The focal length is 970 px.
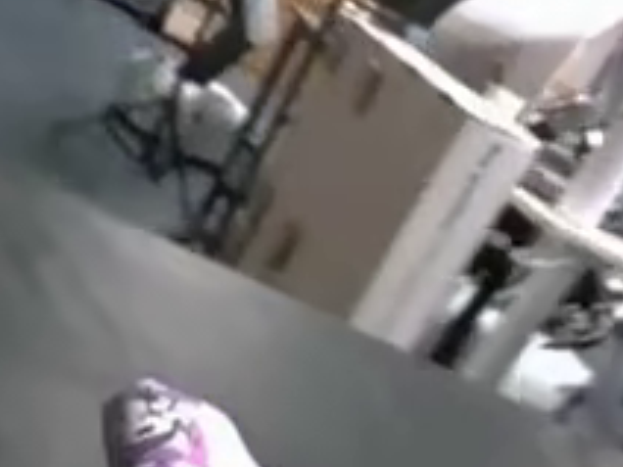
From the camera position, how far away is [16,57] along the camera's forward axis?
3.989 m

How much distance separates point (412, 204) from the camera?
1.387 m

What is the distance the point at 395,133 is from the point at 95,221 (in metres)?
1.004

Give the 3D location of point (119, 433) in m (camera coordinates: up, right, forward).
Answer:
(-0.055, -0.054, 0.261)

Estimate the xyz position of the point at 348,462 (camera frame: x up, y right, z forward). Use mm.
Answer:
(-111, 17, 468)

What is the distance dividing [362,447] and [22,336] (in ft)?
0.606

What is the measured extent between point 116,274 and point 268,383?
10.3 cm

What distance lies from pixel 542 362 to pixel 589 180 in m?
1.654

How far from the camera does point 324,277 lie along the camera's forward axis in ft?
5.129

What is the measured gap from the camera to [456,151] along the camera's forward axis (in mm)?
1352

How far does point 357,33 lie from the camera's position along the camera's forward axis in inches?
72.81

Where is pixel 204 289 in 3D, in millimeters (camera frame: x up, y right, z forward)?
(-33, -64, 565)

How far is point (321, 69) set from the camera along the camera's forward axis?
197.2 centimetres

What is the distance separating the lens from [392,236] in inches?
55.35

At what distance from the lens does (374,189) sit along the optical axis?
1.520 metres

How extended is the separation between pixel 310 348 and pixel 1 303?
20.5cm

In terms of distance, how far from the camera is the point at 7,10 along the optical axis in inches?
182.93
